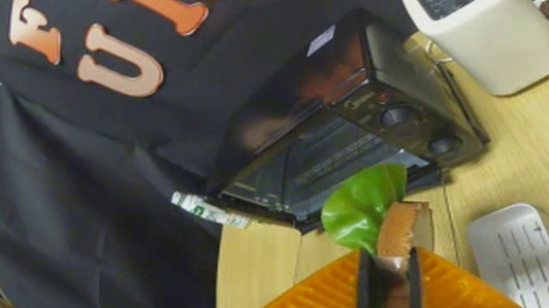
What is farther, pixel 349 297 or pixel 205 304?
pixel 205 304

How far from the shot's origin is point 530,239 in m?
0.22

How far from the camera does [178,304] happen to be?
0.86 metres

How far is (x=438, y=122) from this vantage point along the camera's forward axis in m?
0.30

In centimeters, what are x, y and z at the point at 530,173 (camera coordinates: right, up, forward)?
(25.5, -2.7, 26.9)

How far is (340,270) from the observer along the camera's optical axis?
0.416 feet

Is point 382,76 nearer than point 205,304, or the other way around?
point 382,76

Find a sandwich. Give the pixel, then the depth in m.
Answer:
[400,235], 0.143 m

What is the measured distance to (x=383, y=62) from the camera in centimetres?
30.2

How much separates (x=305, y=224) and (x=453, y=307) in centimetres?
45.9

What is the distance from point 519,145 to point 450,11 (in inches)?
7.34

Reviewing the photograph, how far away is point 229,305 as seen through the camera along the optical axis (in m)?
0.79

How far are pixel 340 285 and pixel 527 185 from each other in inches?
10.86

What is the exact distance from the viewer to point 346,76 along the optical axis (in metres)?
0.31

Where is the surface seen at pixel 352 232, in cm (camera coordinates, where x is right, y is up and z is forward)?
(3.6, -4.4, 15.8)

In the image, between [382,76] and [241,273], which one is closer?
[382,76]

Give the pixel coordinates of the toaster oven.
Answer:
[338, 132]

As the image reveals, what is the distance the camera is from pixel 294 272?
579 millimetres

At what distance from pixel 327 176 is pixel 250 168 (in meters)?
0.15
